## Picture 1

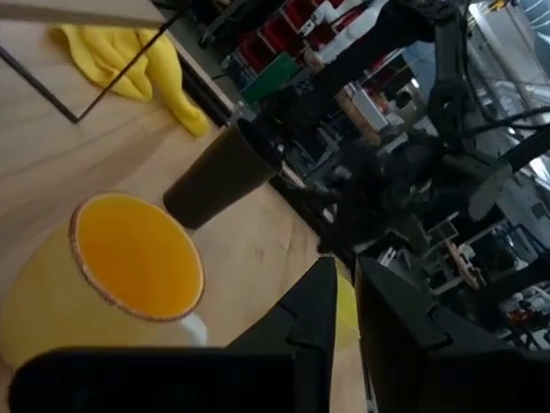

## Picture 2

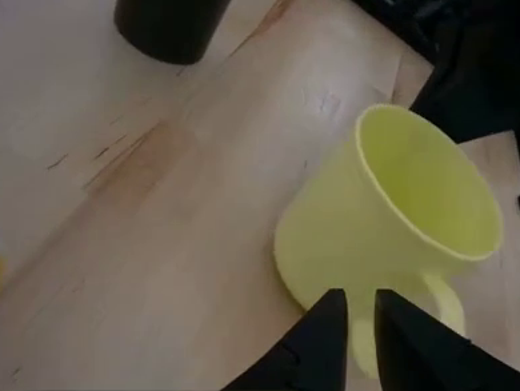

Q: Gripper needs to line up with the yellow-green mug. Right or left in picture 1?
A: left
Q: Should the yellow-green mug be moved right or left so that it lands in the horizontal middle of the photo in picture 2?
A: left
